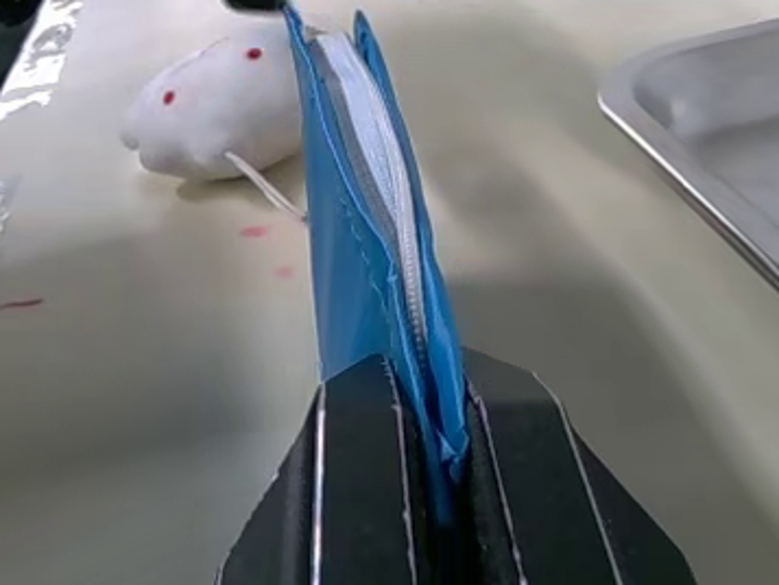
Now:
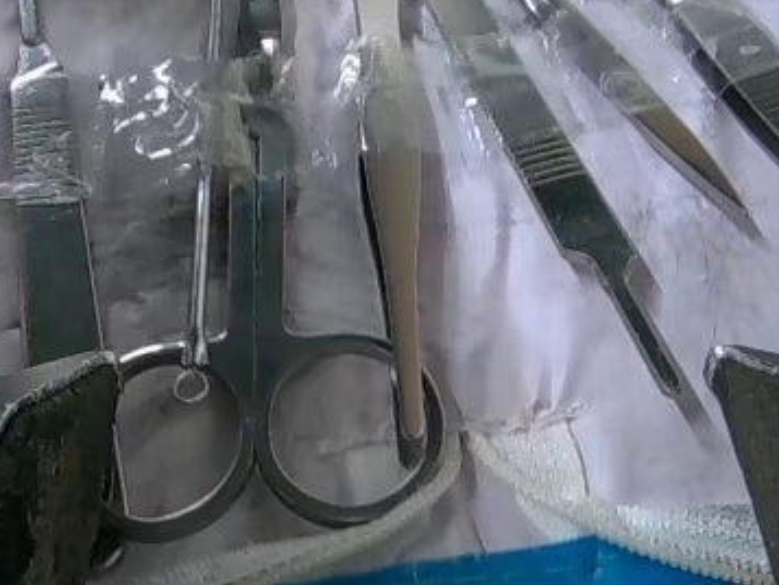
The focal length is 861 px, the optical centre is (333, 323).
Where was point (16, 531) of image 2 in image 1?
on the gripper
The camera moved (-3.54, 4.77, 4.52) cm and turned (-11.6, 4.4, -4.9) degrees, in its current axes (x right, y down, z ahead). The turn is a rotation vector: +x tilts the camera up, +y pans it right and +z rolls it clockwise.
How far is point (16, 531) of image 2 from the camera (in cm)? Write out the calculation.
Same point in image 1: it moves with the camera, so can't triangulate
Estimated depth ≈ 6.9 cm
